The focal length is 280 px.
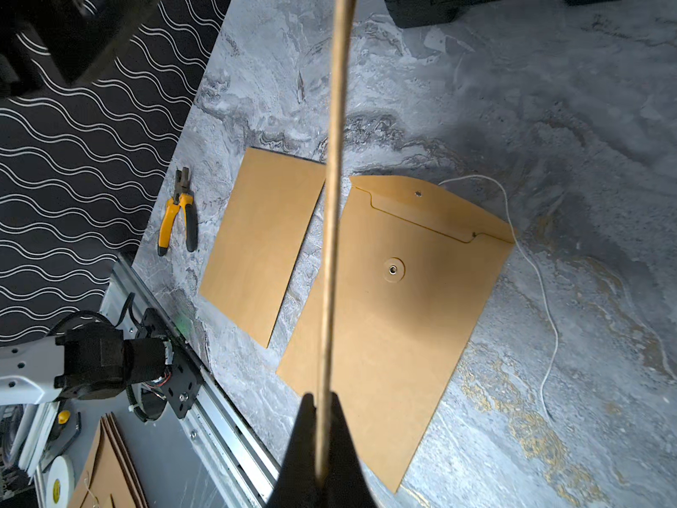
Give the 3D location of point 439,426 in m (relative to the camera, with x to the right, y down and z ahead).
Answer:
(0.089, 0.143, 0.262)

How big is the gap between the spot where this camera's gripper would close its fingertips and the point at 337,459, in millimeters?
29

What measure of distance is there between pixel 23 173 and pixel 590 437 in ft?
2.658

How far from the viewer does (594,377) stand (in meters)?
0.217

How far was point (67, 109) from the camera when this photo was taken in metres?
0.475

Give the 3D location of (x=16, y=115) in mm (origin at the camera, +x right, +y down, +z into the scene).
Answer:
(-530, -212, 430)

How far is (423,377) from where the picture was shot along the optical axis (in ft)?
0.896

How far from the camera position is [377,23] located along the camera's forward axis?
14.27 inches

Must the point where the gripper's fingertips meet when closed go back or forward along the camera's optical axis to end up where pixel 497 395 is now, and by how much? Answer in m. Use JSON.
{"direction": "forward", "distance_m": 0.149}

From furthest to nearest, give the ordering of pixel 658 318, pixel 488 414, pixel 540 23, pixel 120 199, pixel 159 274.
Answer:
pixel 120 199
pixel 159 274
pixel 540 23
pixel 488 414
pixel 658 318

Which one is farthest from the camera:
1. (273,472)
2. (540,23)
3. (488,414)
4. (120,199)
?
(120,199)

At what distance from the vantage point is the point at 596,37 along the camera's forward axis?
0.247 meters

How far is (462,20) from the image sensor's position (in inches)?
12.10

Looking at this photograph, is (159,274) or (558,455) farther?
(159,274)

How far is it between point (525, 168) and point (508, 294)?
0.104 metres

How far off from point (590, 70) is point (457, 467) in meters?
0.329

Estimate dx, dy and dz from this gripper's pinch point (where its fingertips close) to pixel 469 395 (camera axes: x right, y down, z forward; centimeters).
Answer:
(11.7, 6.4, 15.9)

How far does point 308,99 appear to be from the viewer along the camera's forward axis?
0.404 meters

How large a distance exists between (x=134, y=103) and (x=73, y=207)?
0.750 ft

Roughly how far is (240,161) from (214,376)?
0.316 m

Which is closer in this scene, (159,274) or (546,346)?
(546,346)

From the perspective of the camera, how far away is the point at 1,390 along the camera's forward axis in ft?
0.936

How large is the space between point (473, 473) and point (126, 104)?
758 millimetres

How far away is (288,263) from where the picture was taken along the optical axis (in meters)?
0.372

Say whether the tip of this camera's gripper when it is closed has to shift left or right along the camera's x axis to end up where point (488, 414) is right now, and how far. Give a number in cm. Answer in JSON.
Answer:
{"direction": "right", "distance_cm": 12.9}

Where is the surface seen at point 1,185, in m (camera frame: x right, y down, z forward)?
(-0.575, -0.109, 0.446)

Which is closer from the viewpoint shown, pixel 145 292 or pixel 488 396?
pixel 488 396
